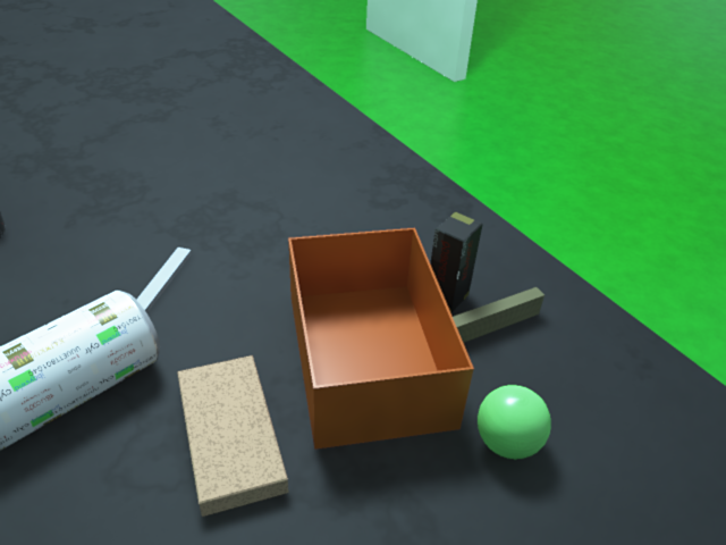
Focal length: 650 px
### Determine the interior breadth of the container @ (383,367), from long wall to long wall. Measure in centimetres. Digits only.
9

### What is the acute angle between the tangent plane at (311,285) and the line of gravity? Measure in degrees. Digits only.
0

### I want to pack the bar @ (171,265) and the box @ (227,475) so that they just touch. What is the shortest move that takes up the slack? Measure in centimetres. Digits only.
7

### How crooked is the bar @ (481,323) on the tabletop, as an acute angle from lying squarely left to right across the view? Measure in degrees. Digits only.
28

